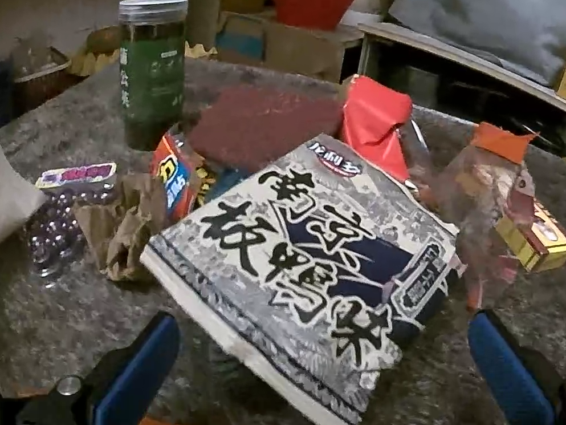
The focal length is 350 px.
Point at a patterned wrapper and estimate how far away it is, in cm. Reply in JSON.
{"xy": [316, 268], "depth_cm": 12.2}
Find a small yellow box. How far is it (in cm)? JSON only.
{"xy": [544, 247], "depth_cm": 22.3}
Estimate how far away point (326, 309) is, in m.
0.110
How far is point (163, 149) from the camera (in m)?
0.220
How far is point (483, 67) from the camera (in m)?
0.645
